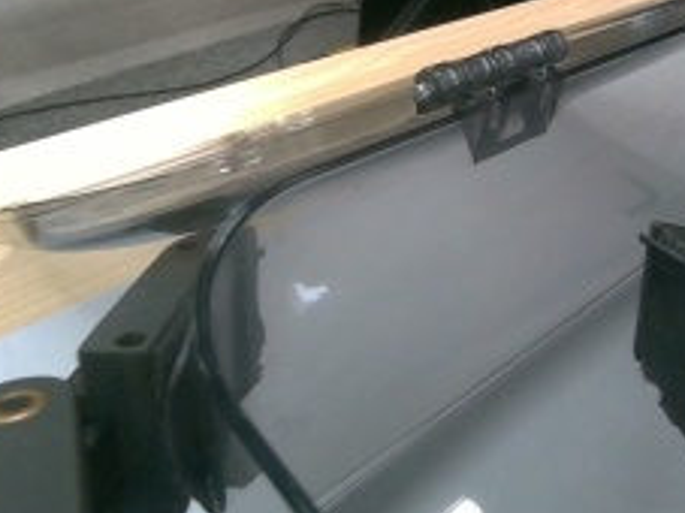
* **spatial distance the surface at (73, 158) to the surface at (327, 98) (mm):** 111
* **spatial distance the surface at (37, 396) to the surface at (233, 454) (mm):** 26
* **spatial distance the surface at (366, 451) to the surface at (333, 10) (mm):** 1764
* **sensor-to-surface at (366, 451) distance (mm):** 155
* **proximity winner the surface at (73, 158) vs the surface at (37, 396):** surface at (37, 396)
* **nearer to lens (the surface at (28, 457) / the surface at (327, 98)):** surface at (28, 457)
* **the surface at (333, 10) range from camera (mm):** 1766
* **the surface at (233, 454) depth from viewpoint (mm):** 84
